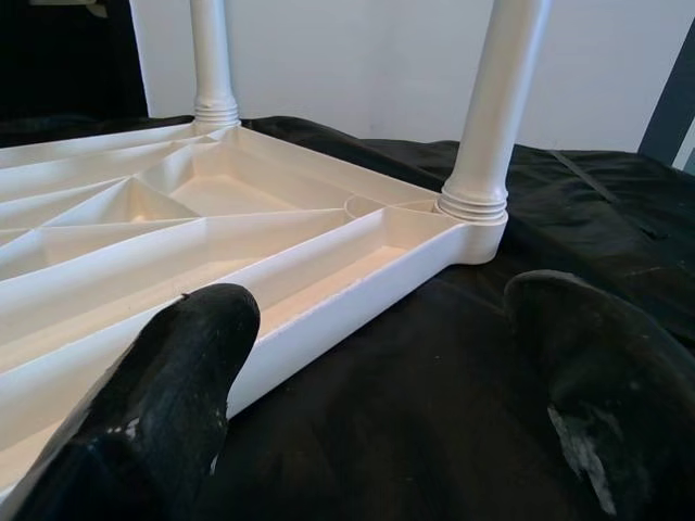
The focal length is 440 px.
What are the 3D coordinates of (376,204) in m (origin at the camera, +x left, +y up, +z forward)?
(-0.021, 0.036, 0.320)

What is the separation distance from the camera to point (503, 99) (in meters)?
0.252

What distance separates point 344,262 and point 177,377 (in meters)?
0.205

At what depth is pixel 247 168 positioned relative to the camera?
387 millimetres

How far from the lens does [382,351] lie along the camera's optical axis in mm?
213

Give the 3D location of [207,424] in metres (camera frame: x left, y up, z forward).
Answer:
(0.023, -0.028, 0.073)

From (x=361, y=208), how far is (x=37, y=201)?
20.2 cm

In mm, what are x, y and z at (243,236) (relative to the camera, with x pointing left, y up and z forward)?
(60, 11, 257)

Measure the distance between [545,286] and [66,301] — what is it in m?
0.198

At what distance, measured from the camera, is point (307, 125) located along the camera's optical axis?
53.5 centimetres

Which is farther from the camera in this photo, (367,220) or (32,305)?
(367,220)

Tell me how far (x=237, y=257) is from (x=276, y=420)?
0.111 metres

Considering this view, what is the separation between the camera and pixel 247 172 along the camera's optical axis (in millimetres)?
387

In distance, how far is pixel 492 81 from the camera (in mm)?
251

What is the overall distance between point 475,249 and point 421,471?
16.1 cm

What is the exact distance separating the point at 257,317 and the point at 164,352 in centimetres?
3.5

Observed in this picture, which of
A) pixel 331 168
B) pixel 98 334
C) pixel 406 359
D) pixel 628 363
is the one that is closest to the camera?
pixel 628 363

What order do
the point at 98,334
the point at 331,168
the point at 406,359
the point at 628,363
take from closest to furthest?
the point at 628,363
the point at 98,334
the point at 406,359
the point at 331,168

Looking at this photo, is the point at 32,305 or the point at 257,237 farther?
the point at 257,237

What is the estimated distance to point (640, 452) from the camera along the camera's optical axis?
0.063 metres

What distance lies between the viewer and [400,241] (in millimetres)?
296

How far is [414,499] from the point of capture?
0.477 ft
